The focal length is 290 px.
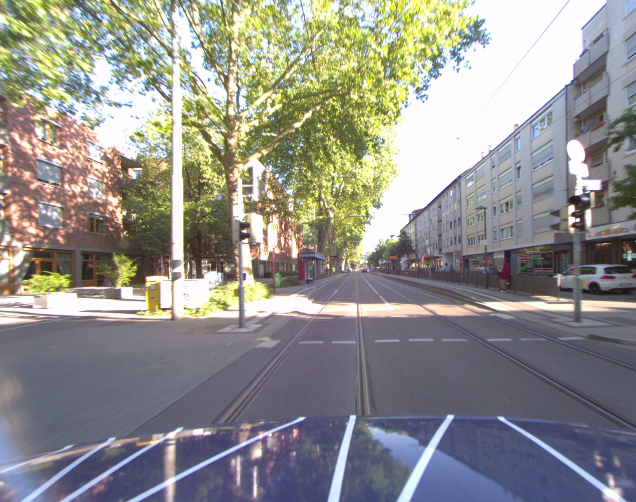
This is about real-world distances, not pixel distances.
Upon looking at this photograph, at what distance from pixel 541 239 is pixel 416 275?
1389cm

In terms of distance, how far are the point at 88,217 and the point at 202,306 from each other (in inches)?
859

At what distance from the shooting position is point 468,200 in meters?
39.9

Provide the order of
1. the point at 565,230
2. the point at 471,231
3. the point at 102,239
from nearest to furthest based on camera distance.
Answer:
the point at 565,230 → the point at 102,239 → the point at 471,231

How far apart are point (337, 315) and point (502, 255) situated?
28.1 meters

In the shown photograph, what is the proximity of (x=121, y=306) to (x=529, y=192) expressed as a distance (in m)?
31.5

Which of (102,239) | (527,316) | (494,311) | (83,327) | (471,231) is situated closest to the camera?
(527,316)

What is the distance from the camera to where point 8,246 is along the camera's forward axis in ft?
68.3

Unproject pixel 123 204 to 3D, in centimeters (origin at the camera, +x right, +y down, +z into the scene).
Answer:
(-1503, -351, 2537)

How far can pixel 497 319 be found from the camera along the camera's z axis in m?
7.99

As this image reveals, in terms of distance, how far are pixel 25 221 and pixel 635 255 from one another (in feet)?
139

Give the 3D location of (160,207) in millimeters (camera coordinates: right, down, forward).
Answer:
(-14631, -4049, 30173)

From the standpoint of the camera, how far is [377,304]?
12645 mm

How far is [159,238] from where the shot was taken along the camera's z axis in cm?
2383

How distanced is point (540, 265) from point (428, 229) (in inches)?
1446

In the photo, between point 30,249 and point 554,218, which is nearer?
point 554,218

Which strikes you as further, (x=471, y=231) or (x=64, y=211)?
(x=471, y=231)

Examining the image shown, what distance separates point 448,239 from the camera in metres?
48.7

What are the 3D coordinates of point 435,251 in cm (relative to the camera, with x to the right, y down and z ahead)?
(2474, 20, 5739)

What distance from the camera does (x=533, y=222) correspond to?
24.1 meters

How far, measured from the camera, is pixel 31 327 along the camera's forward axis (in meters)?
10.3

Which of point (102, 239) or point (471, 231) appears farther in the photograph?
point (471, 231)

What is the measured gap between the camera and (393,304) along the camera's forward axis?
39.6ft
